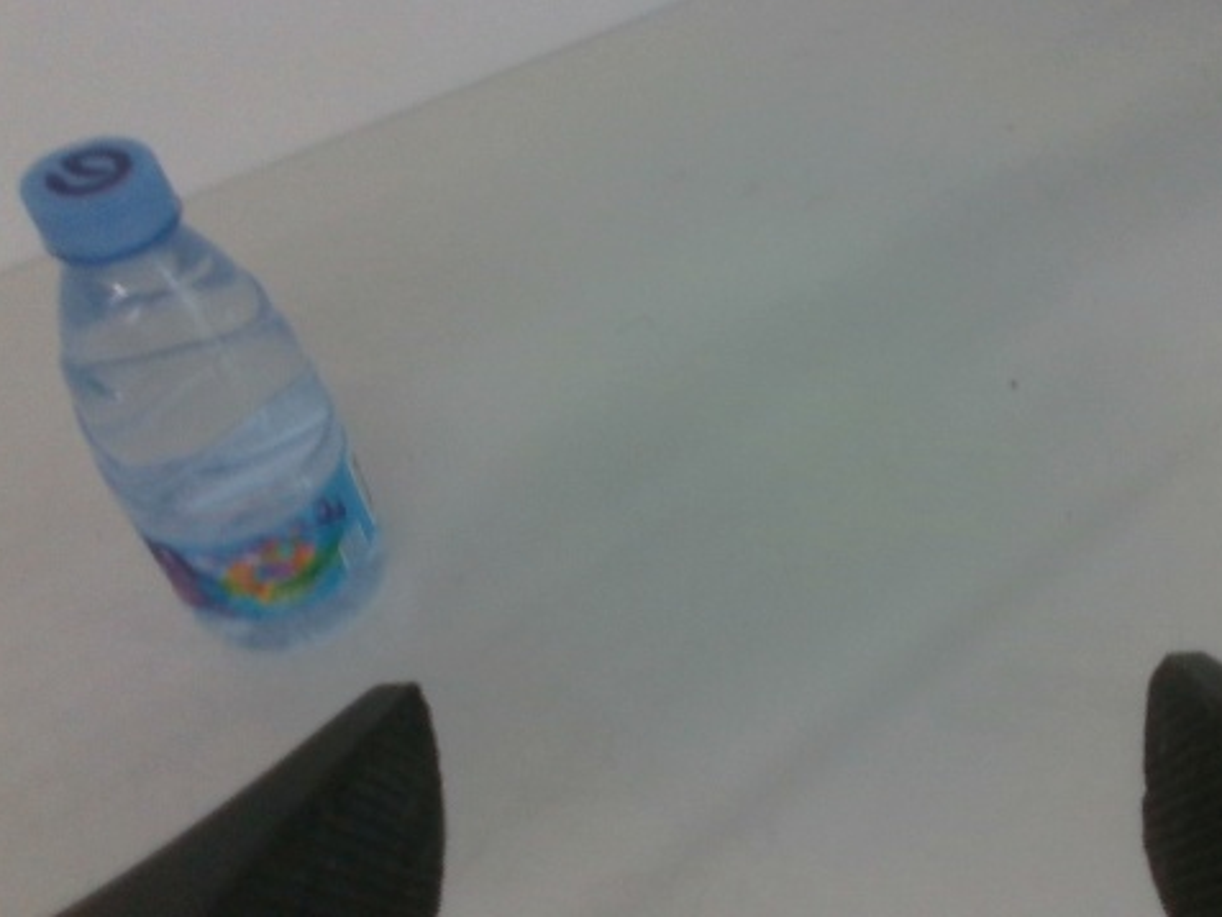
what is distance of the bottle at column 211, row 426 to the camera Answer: The bottle at column 211, row 426 sits about 32.0 centimeters away.
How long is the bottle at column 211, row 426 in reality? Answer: Roughly 16.7 centimeters.
